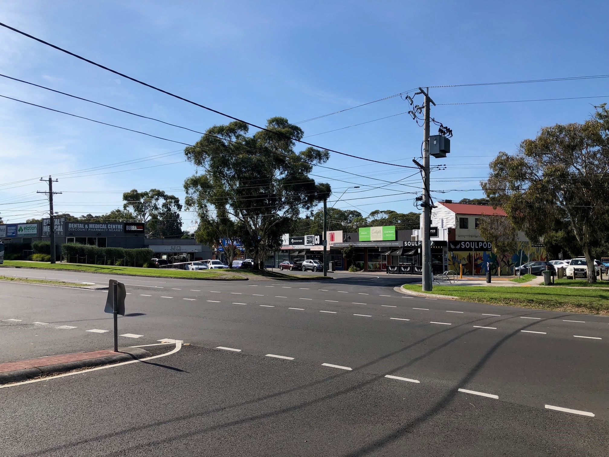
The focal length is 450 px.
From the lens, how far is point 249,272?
40500 millimetres

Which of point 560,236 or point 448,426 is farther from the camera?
point 560,236

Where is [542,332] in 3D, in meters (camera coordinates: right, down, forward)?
(6.02, 2.62, 11.48)

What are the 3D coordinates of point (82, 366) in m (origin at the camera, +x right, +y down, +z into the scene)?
(-3.82, 2.38, 7.83)

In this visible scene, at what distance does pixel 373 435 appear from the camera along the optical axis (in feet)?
16.4

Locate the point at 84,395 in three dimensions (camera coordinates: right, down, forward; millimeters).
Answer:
(-3051, 2318, 6305)

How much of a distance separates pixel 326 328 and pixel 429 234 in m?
14.2

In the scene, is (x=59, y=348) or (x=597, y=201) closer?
(x=59, y=348)

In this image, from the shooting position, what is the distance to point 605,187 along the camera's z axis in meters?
27.8

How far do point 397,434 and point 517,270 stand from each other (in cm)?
4586

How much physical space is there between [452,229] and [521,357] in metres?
40.9

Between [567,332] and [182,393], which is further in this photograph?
[567,332]

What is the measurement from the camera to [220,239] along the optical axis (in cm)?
4750

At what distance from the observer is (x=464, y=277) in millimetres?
42062

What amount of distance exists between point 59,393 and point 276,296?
14.4 meters

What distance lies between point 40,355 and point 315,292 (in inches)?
600

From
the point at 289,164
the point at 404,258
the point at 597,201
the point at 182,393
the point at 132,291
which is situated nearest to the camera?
the point at 182,393

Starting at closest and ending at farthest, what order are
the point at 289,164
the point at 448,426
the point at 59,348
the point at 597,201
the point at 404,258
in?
the point at 448,426 → the point at 59,348 → the point at 597,201 → the point at 289,164 → the point at 404,258

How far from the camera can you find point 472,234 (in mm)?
48906

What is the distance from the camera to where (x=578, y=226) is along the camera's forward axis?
30.6m

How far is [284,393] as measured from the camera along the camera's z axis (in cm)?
645

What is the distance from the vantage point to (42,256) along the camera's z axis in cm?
5638

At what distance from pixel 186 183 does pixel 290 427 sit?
41083 mm
